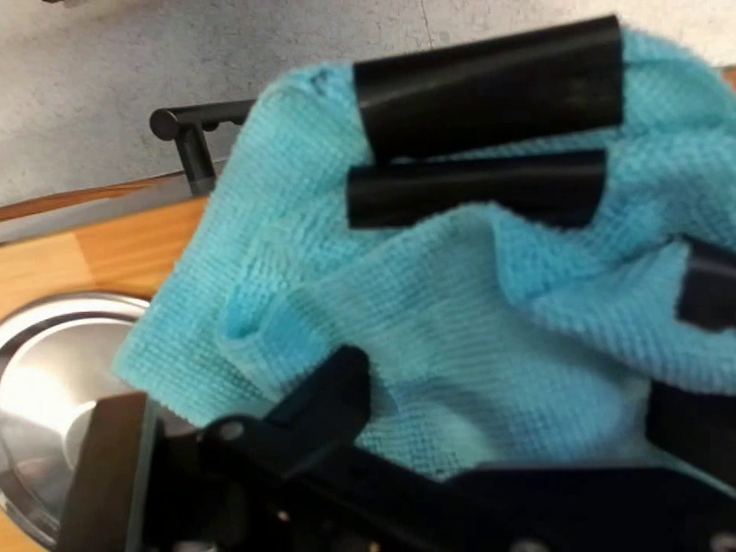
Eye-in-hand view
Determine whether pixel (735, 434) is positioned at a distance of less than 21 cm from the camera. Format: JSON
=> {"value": true}
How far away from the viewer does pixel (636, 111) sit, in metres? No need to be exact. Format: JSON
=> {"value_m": 0.11}
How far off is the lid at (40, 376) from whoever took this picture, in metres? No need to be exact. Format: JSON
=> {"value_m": 0.18}
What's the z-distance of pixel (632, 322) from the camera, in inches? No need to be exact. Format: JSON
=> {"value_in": 4}
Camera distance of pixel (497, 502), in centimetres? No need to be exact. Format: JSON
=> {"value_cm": 8}
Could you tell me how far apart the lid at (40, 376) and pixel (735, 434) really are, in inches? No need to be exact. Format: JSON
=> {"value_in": 7}
